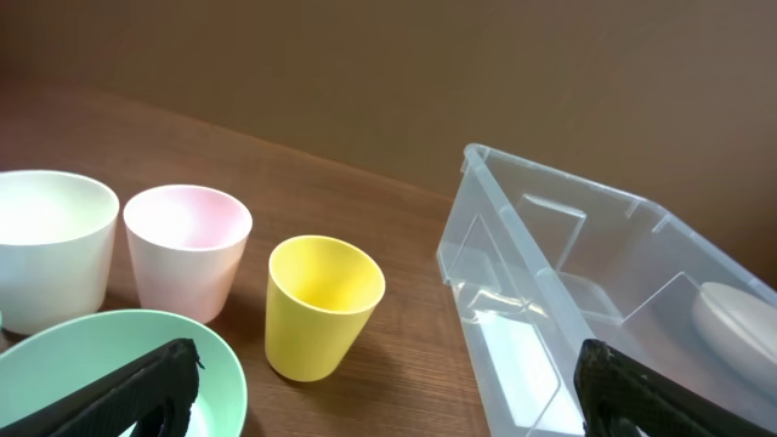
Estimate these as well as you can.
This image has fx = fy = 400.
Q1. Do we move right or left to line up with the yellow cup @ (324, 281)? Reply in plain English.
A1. The side of the gripper that the yellow cup @ (324, 281) is on is the left.

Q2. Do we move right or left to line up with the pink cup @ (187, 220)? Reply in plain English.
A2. The side of the gripper that the pink cup @ (187, 220) is on is the left.

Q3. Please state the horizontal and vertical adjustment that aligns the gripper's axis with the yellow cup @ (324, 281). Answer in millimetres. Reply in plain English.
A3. In the end effector's frame, pointing the fingers straight at the yellow cup @ (324, 281) calls for a shift of 49 mm left and 103 mm down.

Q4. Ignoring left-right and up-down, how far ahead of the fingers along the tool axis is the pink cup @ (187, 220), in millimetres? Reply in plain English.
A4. The remaining forward travel before the fingers are even with the pink cup @ (187, 220) is 191 mm.

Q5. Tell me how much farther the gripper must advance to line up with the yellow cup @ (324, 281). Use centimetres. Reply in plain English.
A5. Measured along the approach axis, the fingertips are short of the yellow cup @ (324, 281) by 17.9 cm.

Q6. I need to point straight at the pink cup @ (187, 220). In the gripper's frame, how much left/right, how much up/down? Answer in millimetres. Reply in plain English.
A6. In the tool frame, pointing the fingers straight at the pink cup @ (187, 220) calls for a shift of 150 mm left and 57 mm down.

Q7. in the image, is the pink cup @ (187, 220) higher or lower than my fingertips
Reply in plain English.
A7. The pink cup @ (187, 220) is higher in the image.

